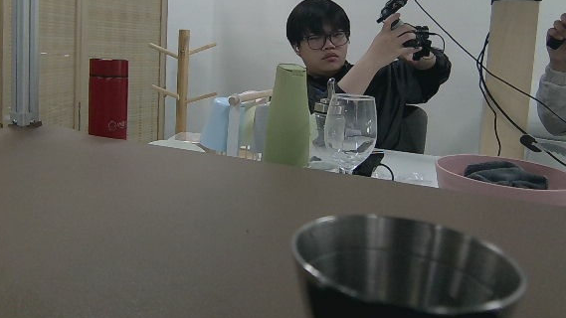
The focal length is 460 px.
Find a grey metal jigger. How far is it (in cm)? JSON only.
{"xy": [375, 271], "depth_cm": 11.7}
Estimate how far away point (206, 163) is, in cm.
60.9
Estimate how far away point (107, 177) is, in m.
0.53
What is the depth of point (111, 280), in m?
0.30
